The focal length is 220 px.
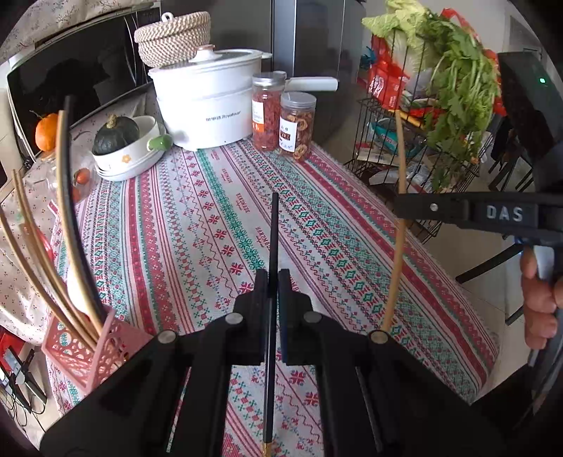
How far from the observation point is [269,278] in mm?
122

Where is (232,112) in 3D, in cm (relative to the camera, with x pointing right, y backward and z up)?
(-7.0, -34.9, 19.5)

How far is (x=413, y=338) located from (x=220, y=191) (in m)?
0.336

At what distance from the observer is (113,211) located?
29.9 cm

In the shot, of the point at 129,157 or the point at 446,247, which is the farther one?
the point at 446,247

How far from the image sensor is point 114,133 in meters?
0.292

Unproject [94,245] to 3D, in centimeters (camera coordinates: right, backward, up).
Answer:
(-27.9, -25.3, -3.8)

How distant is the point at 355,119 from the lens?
1239 mm

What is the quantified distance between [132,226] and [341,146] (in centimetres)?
98.4

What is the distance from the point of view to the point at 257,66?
32.3 cm

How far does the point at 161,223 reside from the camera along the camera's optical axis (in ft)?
0.947

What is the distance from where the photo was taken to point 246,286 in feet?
0.770

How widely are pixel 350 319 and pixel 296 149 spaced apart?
0.281m

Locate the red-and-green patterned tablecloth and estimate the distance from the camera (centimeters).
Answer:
(197, 224), 29.0 centimeters

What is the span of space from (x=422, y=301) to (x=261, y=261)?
210mm

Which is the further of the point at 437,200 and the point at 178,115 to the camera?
the point at 178,115

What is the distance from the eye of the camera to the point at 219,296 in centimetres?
22.6
